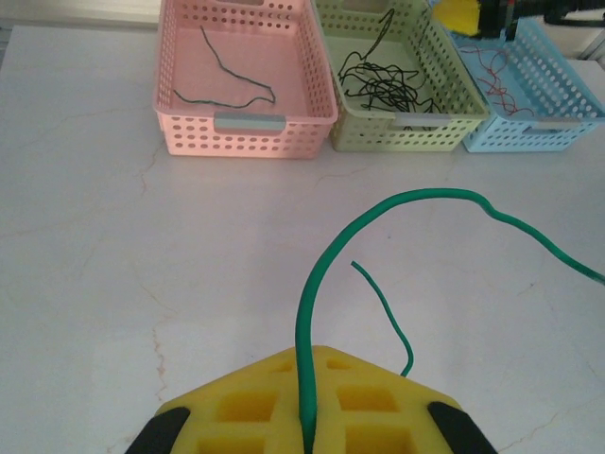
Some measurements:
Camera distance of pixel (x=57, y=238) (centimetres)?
38.7

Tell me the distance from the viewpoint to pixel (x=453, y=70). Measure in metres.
0.563

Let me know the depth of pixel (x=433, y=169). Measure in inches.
21.4

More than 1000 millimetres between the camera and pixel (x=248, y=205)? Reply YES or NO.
NO.

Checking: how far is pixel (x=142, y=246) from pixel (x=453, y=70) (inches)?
19.9

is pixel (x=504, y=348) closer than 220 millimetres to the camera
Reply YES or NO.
NO.

